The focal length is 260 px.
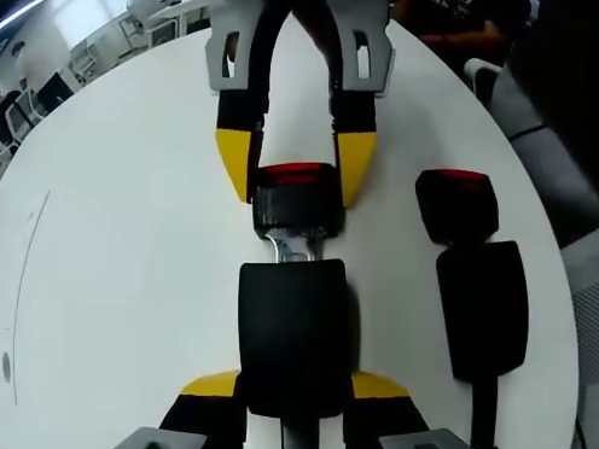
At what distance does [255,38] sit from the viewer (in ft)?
0.355

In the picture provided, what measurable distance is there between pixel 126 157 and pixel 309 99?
0.640 ft

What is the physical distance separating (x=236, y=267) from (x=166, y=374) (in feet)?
0.275

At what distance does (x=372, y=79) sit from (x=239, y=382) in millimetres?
155

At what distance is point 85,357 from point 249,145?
7.84 inches

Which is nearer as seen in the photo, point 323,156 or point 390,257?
point 390,257

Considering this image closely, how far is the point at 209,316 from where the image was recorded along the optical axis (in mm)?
138

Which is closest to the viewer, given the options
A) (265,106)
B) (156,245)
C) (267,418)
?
(267,418)

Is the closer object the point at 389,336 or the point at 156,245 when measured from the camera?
the point at 389,336

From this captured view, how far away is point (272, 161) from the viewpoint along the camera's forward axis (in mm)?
189

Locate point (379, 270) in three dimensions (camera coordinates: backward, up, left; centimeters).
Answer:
(-14.4, -2.7, -4.8)

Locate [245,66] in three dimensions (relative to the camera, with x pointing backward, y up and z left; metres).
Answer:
(-0.116, 0.085, 0.028)

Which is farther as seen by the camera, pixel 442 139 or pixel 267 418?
pixel 442 139

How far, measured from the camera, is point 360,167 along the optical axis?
13.7cm

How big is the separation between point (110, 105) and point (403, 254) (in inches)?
17.64

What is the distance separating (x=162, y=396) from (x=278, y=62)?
0.353 m

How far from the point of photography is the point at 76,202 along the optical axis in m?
0.198

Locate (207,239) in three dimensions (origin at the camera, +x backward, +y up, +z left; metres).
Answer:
(-0.162, -0.009, 0.061)

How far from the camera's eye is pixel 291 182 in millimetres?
147

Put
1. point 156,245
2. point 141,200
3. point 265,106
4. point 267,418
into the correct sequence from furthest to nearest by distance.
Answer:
point 141,200, point 156,245, point 265,106, point 267,418

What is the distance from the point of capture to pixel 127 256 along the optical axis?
0.161 m

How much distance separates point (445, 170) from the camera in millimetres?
139

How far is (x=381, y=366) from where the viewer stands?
11.9cm
